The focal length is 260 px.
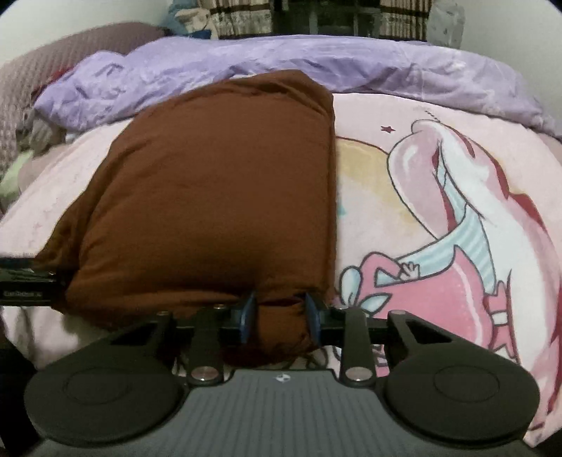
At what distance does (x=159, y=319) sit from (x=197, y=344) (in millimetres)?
22

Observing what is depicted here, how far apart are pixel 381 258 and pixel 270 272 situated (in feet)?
0.401

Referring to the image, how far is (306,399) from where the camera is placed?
0.049 m

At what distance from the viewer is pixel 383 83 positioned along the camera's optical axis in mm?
498

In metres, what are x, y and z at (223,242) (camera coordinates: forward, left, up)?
(0.149, 0.033, -0.004)

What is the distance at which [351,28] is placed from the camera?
2.730 meters

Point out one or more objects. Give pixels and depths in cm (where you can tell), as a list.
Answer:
- pink blanket [438, 210]: 25.3 cm
- crumpled purple duvet [281, 63]: 55.4 cm
- brown garment [218, 196]: 17.1 cm
- mauve knitted cushion [70, 42]

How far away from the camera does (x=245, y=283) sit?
141 millimetres

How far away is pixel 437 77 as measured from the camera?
1.507 ft

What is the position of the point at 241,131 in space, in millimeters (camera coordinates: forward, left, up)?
(207, 34, 87)

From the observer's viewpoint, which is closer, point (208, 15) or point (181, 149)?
point (181, 149)

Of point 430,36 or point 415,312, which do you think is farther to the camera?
point 430,36

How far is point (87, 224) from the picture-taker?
171 millimetres

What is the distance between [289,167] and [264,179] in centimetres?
2.4

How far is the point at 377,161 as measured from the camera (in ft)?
1.069

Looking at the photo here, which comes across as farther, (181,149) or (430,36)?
(430,36)

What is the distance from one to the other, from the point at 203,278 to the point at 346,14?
3.919 meters

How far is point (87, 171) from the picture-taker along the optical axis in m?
0.414
